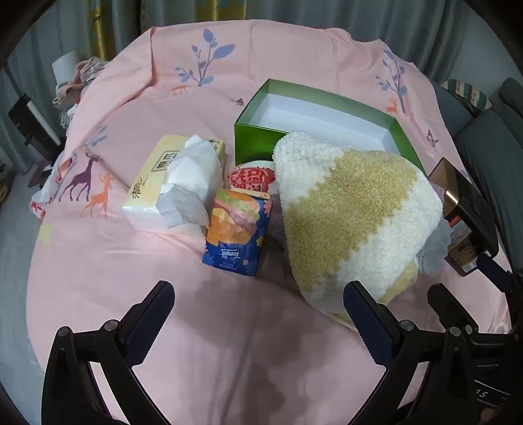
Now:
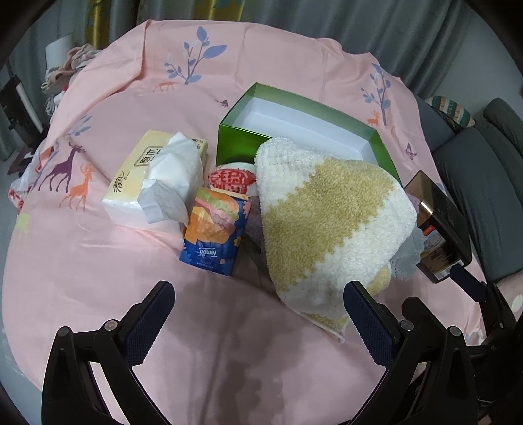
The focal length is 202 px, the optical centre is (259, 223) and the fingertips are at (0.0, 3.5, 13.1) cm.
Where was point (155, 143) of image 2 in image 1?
[171, 147]
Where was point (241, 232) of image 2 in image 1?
[263, 232]
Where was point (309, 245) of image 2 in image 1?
[332, 242]
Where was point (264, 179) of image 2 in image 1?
[283, 176]
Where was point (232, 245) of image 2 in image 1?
[255, 245]
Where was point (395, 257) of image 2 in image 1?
[422, 251]
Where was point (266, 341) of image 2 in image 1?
[291, 342]
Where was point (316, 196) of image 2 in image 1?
[338, 191]
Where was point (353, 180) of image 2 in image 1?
[374, 172]
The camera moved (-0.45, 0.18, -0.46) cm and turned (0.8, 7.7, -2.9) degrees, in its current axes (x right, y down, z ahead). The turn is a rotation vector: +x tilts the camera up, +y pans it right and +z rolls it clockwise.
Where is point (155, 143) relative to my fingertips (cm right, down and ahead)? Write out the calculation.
Same point in image 1: (171, 147)
Lens distortion: too large to triangulate
Depth by eye ≈ 19.7 cm
Right of the camera ≈ -12.0 cm
Down from the camera ≈ -9.2 cm
From the fingertips = (right, down, depth) − fingertips = (-12.0, -9.2, 19.7) − (0.0, 3.5, 13.1) = (-12.0, -12.7, 6.6) cm
Between the fingers? no
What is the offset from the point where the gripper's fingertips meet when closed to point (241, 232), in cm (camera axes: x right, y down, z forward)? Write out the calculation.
Same point in image 1: (263, 232)
Lens distortion: small
With the camera's turn undone = (263, 232) rotated by (-0.8, -7.7, 2.9) degrees = (235, 234)
Parallax in x = 235 − 241 = -6 px, too small to triangulate
Depth by eye ≈ 17.5 cm
Right of the camera = (x − centre x) × depth / focal length = (241 − 259) × 17.5 / 202 = -1.6 cm
Down from the camera = (y − centre y) × depth / focal length = (232 − 223) × 17.5 / 202 = 0.8 cm
From the fingertips = (right, down, depth) − fingertips = (-1.6, 0.8, 17.5) − (0.0, 3.5, 13.1) = (-1.6, -2.7, 4.4) cm
Between the fingers? no
